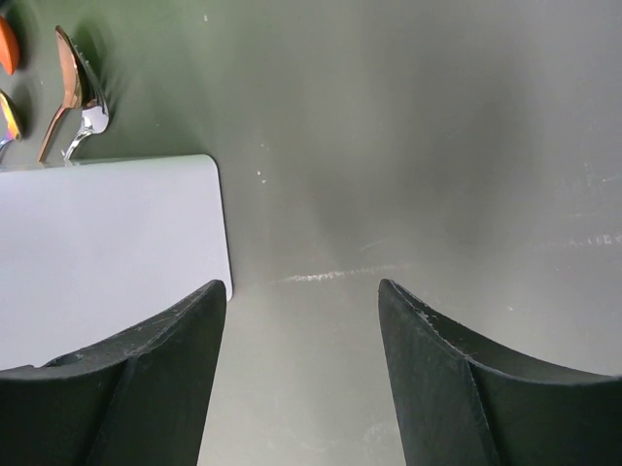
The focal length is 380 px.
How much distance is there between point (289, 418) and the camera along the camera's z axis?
9.62 inches

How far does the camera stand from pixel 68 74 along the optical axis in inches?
9.80

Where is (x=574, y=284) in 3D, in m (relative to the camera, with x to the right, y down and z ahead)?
(0.104, 0.019, 0.148)

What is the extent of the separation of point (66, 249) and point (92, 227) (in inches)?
0.53

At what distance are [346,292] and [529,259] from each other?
3.38 inches

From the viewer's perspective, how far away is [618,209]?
0.135 meters

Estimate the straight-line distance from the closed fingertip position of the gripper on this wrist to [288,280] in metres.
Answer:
0.067

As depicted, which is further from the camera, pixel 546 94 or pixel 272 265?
pixel 272 265

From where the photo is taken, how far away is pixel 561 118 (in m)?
0.136

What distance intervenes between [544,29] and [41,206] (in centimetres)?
18.9

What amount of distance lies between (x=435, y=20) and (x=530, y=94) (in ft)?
0.150

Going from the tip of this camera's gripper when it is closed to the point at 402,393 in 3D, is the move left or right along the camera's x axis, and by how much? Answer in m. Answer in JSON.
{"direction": "right", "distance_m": 0.031}

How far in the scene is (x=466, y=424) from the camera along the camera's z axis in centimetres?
6.8

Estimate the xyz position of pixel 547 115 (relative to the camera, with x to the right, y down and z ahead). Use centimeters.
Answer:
(8.6, -4.4, 13.8)

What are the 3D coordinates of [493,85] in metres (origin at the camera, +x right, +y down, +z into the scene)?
(0.069, -0.057, 0.143)

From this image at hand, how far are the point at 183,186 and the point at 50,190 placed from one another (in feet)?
0.212

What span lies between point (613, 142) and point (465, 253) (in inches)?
2.57

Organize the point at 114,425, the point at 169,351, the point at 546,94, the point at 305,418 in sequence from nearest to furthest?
the point at 114,425 → the point at 169,351 → the point at 546,94 → the point at 305,418

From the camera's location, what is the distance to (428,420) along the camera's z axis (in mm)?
89

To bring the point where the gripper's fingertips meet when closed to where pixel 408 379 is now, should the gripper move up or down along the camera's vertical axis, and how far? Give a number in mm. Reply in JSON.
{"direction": "down", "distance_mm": 20}

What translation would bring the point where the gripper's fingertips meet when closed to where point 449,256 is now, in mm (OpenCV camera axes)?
(65, -11, 19)

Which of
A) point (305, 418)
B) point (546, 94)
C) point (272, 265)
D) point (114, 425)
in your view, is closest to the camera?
point (114, 425)

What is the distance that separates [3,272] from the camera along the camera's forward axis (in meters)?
0.125

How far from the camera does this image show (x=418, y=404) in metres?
0.097

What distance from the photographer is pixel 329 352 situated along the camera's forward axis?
21.5 cm

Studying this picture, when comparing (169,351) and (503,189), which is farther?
(503,189)

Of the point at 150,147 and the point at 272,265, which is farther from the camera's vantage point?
the point at 150,147
